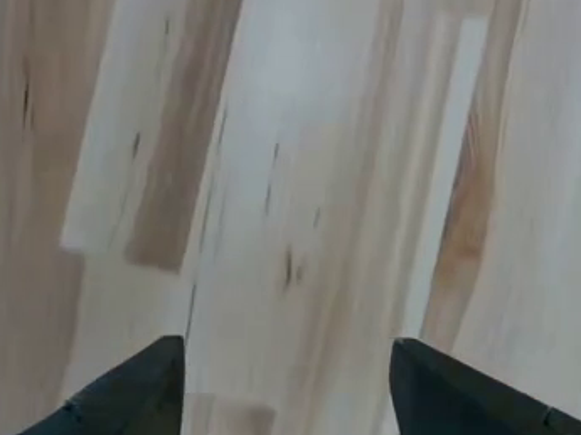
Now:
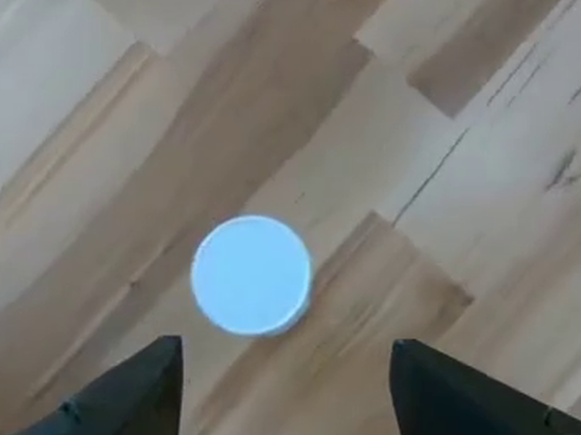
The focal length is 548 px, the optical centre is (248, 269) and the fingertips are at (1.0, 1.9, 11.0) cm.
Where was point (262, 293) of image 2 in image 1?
out of view
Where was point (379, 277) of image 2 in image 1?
[193, 433]
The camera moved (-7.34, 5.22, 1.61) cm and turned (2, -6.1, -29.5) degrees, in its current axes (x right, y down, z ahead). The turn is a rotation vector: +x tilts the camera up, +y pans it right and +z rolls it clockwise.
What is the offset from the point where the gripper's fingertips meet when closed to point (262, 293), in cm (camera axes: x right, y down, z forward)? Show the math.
In image 1: out of view, so can't triangulate
Depth by eye ≈ 12.1 cm
Right of the camera = (x − centre x) × depth / focal length = (262 − 248) × 12.1 / 548 = 0.3 cm
Down from the camera = (y − centre y) × depth / focal length = (293 − 269) × 12.1 / 548 = 0.5 cm
From the fingertips = (right, down, depth) − fingertips = (0.3, 0.5, 12.1) − (1.0, 1.9, 11.0) = (-0.7, -1.4, 1.1) cm
Is that point where the fingertips would close? no
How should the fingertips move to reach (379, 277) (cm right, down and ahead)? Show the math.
In image 1: (193, 433)
Lens distortion: small
Corrected for the turn = (193, 433) rotated by (-2, 6.1, 29.5) degrees = (171, 417)
Shift in x = 171 − 379 = -208 px
Pixels from centre = 171 − 248 = -77 px
Depth = (focal length × move right − pixels from centre × move ahead) / shift = (548 × (-7.34) − (-77) × 1.61) / (-208) = (-4022.32 − (-123.97)) / (-208) = -3898.35 / (-208) = 18.7 cm
Right of the camera = (x − centre x) × depth / focal length = (379 − 248) × 18.7 / 548 = 4.5 cm
Down from the camera = (y − centre y) × depth / focal length = (277 − 269) × 18.7 / 548 = 0.3 cm
From the fingertips = (right, down, depth) − fingertips = (4.5, 0.3, 18.7) − (1.0, 1.9, 11.0) = (3.5, -1.6, 7.7) cm
Is that point where the fingertips would close? no
